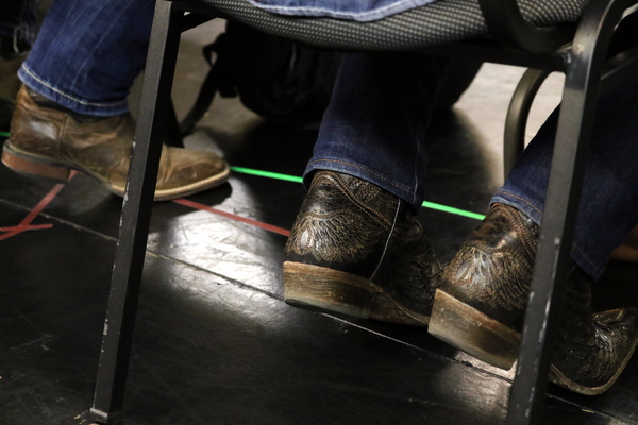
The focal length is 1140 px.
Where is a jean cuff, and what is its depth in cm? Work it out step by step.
Position in the image: (363, 175)
Opposite edges: (308, 163), (422, 200)
Size in pixels = sqrt((422 - 308)**2 + (200 - 163)**2) = 120 px
Actual size ~ 14.1 cm
Distance = focal length * actual size / size in pixels = 1140 * 14.1 / 120 = 133.9 cm
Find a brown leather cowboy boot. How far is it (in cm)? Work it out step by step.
Position in the image: (359, 254)
Opposite edges: (301, 207), (430, 309)
Size in pixels = sqrt((430 - 301)**2 + (309 - 207)**2) = 164 px
Actual size ~ 19.1 cm
Distance = focal length * actual size / size in pixels = 1140 * 19.1 / 164 = 132.8 cm
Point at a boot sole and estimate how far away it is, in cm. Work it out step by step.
Position in the image: (342, 294)
Opposite edges: (284, 277), (429, 320)
Size in pixels = sqrt((429 - 284)**2 + (320 - 277)**2) = 151 px
Actual size ~ 17.3 cm
Distance = focal length * actual size / size in pixels = 1140 * 17.3 / 151 = 130.6 cm
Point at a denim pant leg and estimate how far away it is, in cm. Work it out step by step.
Position in the image: (380, 121)
Opposite edges: (364, 179), (399, 54)
Size in pixels = sqrt((399 - 364)**2 + (179 - 54)**2) = 130 px
Actual size ~ 15.3 cm
Distance = focal length * actual size / size in pixels = 1140 * 15.3 / 130 = 134.2 cm
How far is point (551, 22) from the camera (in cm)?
101.0
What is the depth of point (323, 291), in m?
1.29
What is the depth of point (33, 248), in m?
1.65
